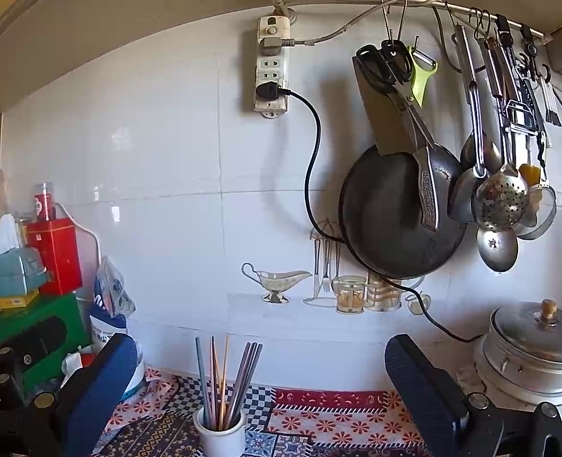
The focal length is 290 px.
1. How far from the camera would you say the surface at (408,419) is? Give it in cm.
Roughly 50 cm.
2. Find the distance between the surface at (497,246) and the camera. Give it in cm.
Roughly 41 cm.
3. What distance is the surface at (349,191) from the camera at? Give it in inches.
Roughly 18 in.
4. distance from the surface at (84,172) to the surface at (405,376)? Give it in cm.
Roughly 77 cm.
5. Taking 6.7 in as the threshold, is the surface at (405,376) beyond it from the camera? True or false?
False.
